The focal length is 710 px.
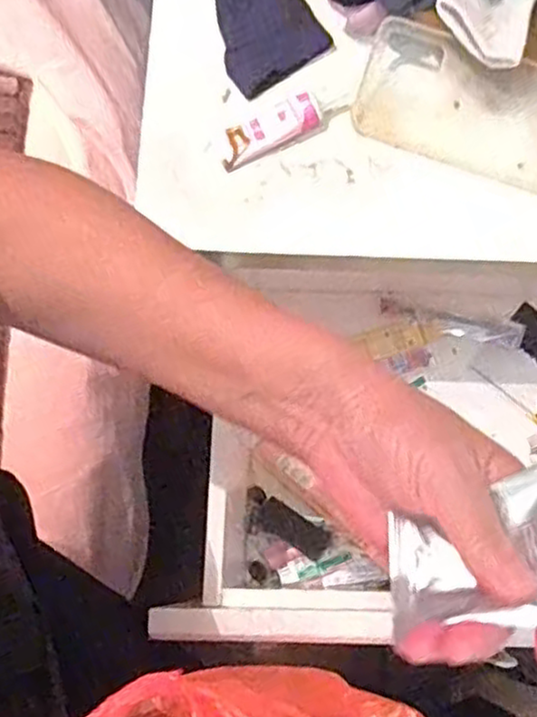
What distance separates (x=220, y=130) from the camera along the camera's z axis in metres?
0.536

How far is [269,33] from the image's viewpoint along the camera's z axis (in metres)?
0.551

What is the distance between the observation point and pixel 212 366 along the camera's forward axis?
335 millimetres

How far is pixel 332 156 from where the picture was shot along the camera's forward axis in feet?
1.731

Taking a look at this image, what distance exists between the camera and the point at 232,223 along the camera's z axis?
1.721ft

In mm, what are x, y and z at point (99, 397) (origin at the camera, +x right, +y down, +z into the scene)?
(-144, 37, 638)

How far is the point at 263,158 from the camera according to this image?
0.531 meters

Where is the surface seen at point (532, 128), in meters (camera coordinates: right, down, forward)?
(0.188, -0.160, 0.510)

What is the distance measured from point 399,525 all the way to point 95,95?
0.513 m

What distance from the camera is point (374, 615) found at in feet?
1.572

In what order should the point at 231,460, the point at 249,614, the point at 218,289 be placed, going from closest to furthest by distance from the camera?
the point at 218,289 → the point at 249,614 → the point at 231,460

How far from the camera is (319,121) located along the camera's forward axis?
0.533m

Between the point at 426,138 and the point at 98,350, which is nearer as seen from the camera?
the point at 98,350

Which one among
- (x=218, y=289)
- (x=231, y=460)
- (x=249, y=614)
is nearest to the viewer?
(x=218, y=289)

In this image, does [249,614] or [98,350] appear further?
[249,614]

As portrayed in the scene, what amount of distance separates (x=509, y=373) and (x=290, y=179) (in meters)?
0.281

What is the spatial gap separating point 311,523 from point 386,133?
325 millimetres

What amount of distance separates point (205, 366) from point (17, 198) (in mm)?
118

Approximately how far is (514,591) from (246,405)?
146mm

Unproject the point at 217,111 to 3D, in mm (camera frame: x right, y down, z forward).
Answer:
(-33, -173, 543)

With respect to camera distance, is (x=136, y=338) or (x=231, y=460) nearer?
(x=136, y=338)

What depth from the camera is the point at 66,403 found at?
2.025ft

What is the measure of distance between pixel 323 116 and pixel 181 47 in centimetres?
11.4
